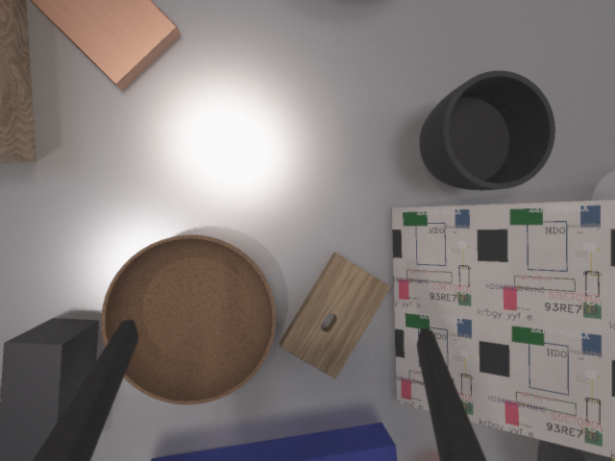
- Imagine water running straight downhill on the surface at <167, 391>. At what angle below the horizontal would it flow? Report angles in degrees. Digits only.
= 82
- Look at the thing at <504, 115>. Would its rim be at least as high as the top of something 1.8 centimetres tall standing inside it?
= yes
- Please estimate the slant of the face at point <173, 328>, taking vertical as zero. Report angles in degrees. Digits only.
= 90
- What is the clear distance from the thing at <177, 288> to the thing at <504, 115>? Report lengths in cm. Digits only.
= 10.8
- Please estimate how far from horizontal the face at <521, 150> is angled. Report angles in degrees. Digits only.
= 86
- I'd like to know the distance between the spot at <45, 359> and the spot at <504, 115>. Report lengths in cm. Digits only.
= 26.6
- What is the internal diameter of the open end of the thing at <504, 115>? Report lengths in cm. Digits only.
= 5.3
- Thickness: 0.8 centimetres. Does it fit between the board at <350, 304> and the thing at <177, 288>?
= yes
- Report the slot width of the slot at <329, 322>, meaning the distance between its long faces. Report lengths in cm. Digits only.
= 0.6
